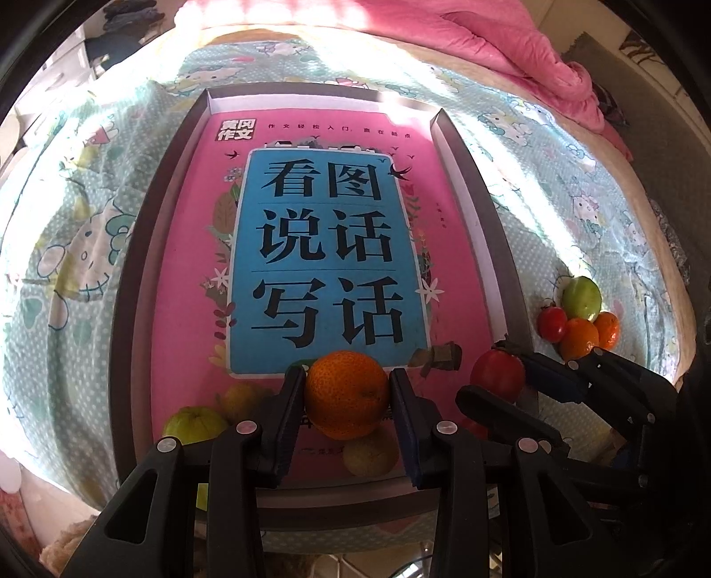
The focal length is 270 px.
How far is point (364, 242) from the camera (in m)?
0.166
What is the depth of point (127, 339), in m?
0.106
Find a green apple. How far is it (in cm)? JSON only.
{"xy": [193, 424], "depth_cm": 9.1}
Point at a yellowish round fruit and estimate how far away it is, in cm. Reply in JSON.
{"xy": [240, 400], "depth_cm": 11.0}
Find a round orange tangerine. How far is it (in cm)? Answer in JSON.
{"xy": [347, 393], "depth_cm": 10.3}
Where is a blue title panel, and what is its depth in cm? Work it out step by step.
Position in the image: (326, 262)
Opposite edges: (230, 262), (415, 255)
Apparent size = √((415 − 230)² + (262 − 255)²) = 185 px
Physical size ≈ 11.3 cm
Depth = focal length × physical size / apparent size = 270 × 11.3 / 185 = 16.5 cm
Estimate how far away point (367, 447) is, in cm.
11.2
